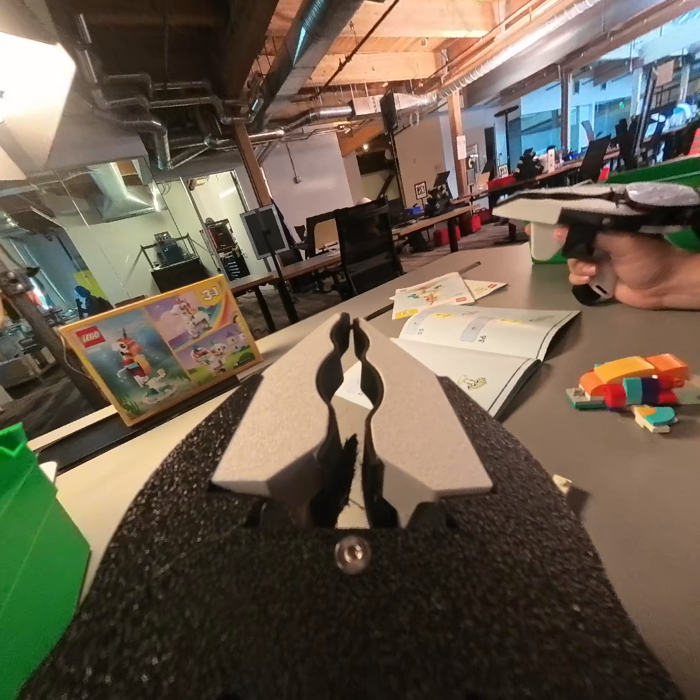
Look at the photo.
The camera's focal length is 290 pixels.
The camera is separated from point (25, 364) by 4.10 meters.
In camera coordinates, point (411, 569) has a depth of 0.05 meters.
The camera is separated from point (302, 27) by 2.89 meters.
